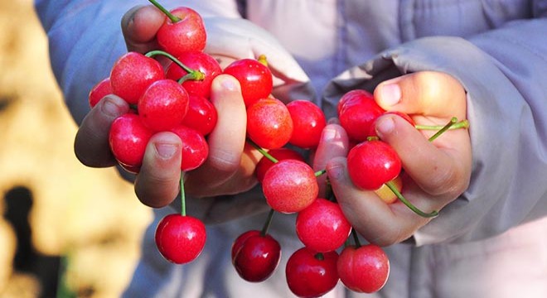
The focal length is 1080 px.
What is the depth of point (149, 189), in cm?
38.9
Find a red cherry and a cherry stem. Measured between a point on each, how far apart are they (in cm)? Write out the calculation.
Red cherry: pixel (128, 141), depth: about 37.6 cm
Cherry stem: pixel (178, 62), depth: about 38.8 cm
Difference across the image: about 3.3 cm
Depth difference = 38.8 - 37.6 = 1.2 cm
Distance = sqrt(difference across the image^2 + depth difference^2) = sqrt(3.3^2 + 1.2^2) = 3.5 cm
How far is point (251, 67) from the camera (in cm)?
40.9
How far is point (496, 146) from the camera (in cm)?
42.4
